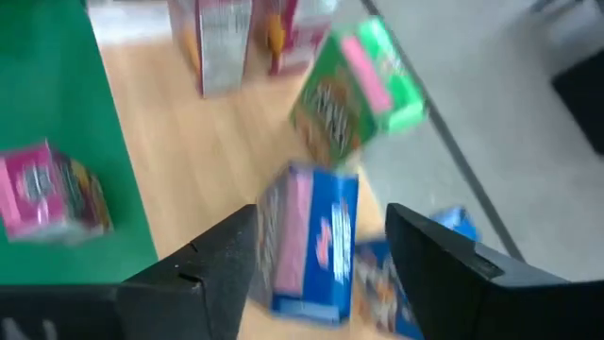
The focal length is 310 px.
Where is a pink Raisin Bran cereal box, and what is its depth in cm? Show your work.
Location: (300, 286)
Endpoints: (298, 317), (312, 167)
Apparent span = sqrt((312 - 298)^2 + (317 - 167)^2) = 151 px
True span: about 7.1 cm
Depth = focal length * true span / apparent span = 310 * 7.1 / 151 = 14.6 cm
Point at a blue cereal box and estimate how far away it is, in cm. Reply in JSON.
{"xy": [384, 308], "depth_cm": 21.8}
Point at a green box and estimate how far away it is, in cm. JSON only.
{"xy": [360, 102], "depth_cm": 19.3}
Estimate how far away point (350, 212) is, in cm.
15.8
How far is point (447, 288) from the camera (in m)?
0.071
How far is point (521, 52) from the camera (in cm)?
197.1
